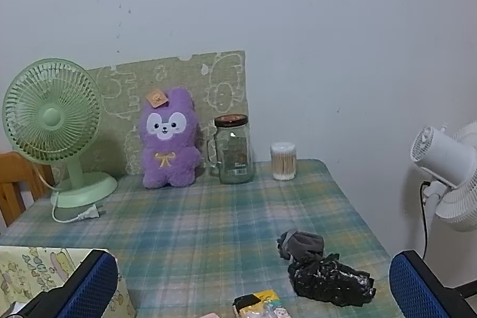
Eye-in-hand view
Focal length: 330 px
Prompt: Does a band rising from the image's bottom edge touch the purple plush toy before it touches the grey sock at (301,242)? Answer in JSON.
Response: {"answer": "no"}

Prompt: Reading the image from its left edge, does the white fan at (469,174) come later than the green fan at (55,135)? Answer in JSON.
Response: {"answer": "yes"}

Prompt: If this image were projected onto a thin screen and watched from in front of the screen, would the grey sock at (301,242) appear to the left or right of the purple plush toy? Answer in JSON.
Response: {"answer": "right"}

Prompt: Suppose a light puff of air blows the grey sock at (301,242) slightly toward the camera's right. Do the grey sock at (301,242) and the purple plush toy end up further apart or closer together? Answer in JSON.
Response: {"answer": "further apart"}

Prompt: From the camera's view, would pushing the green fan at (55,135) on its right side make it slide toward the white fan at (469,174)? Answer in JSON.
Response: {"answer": "no"}

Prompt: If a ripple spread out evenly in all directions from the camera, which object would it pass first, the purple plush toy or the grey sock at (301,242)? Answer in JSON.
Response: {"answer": "the grey sock"}

